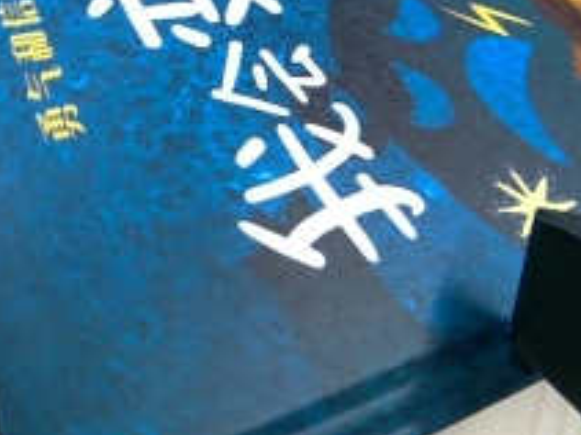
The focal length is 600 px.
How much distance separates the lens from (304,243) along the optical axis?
93 millimetres

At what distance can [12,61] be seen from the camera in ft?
0.305

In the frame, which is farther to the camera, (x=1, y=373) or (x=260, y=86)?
(x=260, y=86)

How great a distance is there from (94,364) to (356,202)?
49 mm

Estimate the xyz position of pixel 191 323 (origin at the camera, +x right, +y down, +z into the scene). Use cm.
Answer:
(-1.4, 1.4, 8.1)

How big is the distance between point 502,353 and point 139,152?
6.2cm

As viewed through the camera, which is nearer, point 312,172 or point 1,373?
point 1,373

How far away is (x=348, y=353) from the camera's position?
86mm

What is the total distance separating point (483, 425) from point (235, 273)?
0.290 feet

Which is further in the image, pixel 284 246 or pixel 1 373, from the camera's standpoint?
pixel 284 246

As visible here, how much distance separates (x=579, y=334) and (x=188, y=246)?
52mm

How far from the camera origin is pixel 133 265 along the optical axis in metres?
0.082

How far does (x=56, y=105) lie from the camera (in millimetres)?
91

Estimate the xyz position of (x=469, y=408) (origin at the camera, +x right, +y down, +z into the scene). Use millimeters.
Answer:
(24, 26, 90)

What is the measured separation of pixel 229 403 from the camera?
7.7cm

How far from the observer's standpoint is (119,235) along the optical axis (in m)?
0.083

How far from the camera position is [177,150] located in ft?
0.309

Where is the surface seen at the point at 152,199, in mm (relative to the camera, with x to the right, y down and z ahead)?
(-21, -3, 88)

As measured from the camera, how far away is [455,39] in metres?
0.136

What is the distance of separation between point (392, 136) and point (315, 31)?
0.029 meters

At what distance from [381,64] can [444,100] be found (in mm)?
14
